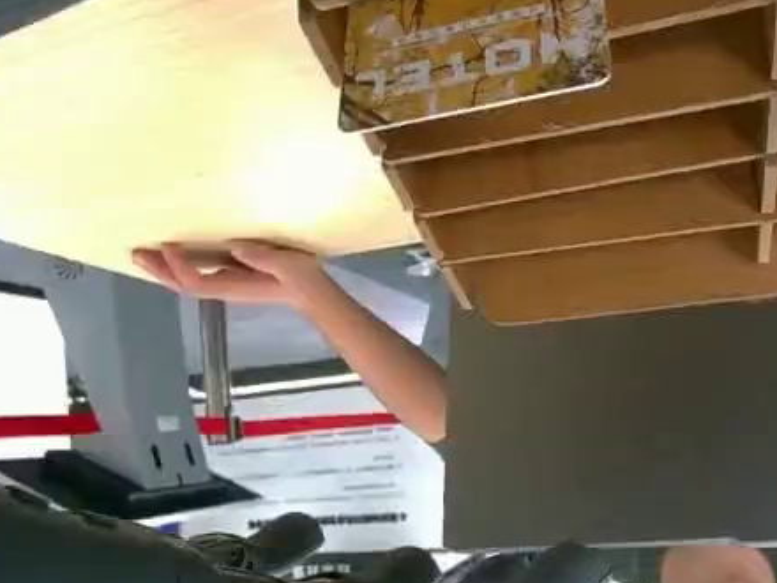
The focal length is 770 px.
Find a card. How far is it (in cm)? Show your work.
Position in the image: (475, 34)
Edges: (339, 67), (605, 13)
Size in pixels = sqrt((605 - 339)**2 + (67 - 13)**2) = 271 px
Physical size ~ 5.5 cm
Distance from the camera = focal length * physical size / size in pixels = 770 * 5.5 / 271 = 15.6 cm
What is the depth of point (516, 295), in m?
0.272
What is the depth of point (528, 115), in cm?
20.3
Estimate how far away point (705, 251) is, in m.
0.254
